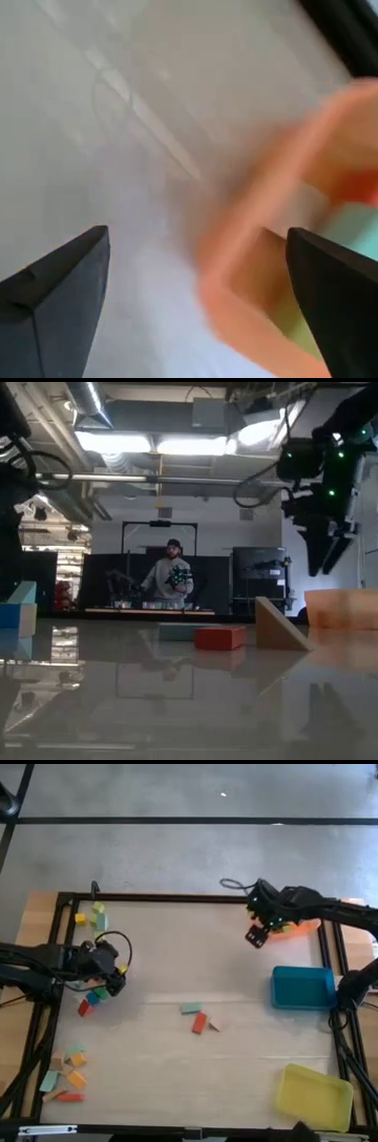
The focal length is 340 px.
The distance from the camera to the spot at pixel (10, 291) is 2.4 in.
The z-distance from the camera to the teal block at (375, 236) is 7.4 in.
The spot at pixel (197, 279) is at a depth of 8.5 in.
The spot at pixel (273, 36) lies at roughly 8.5 in from the camera.
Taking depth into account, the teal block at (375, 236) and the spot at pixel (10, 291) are 7.2 in apart.
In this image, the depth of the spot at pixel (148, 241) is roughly 8.2 in.
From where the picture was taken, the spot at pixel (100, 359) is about 8.1 in away.
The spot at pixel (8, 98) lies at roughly 7.3 in from the camera.
